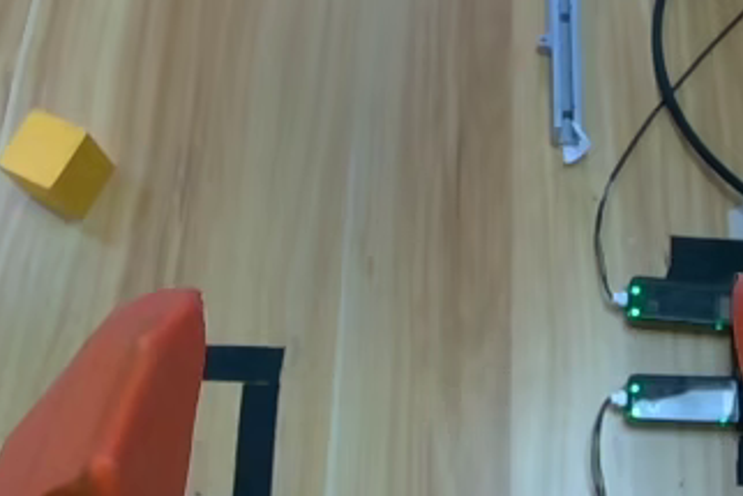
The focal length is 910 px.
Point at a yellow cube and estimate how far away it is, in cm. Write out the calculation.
Location: (54, 158)
Opposite edges: (14, 134), (99, 190)
Size in the image = sqrt((99 - 14)^2 + (190 - 134)^2) = 102 px
True size ≈ 5.4 cm
Distance = focal length * true size / size in the image = 910 * 5.4 / 102 = 48.2 cm
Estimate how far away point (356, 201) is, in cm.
51.1
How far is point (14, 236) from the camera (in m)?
0.523
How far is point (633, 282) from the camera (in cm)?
46.4
